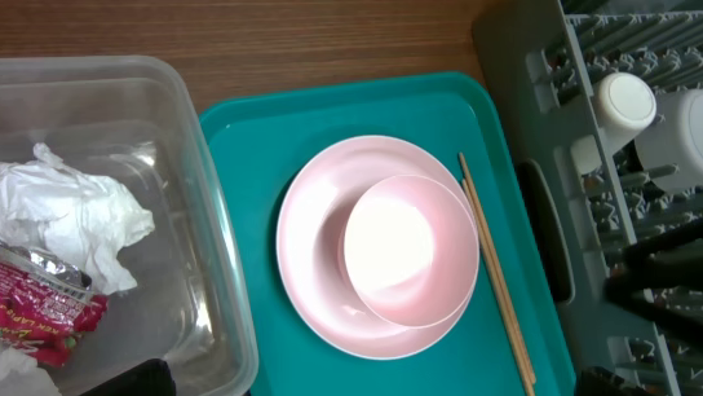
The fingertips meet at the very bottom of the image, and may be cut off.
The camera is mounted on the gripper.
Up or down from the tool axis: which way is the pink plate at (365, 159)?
down
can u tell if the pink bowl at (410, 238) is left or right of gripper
right
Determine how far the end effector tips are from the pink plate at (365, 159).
283 millimetres
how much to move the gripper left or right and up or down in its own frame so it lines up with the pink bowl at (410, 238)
31 millimetres right and 97 millimetres down
